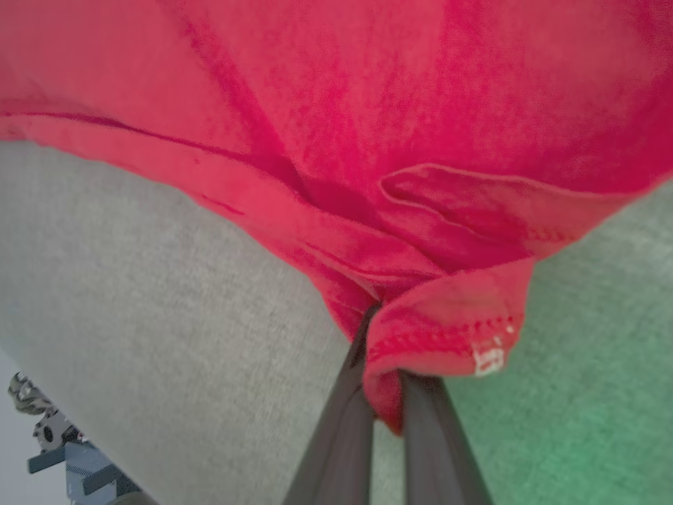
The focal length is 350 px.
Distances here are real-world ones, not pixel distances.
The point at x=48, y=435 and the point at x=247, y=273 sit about 0.700 metres from each other.
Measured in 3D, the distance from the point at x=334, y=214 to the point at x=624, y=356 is 0.085 metres.
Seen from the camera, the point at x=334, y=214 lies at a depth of 0.109 metres.
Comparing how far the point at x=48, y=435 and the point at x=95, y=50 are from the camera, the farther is the point at x=48, y=435.
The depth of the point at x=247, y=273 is 0.118 metres.
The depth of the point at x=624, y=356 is 0.071 metres.
